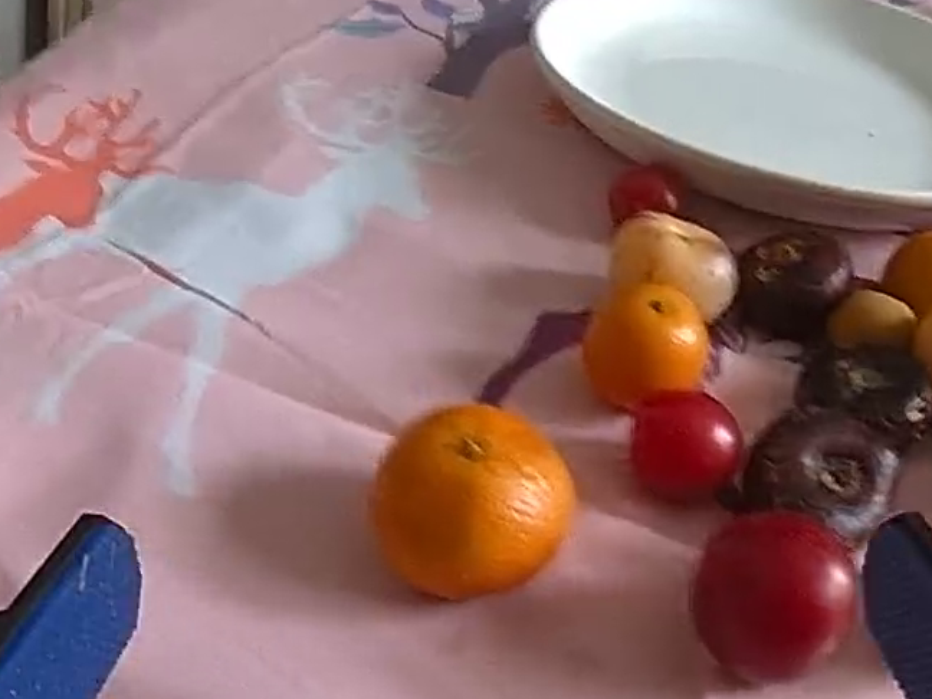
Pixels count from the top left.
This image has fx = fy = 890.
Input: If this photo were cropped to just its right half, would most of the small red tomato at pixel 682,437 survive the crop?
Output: yes
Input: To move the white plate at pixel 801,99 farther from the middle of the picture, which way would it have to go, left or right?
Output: right
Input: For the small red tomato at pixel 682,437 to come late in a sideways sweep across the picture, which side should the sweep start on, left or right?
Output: left
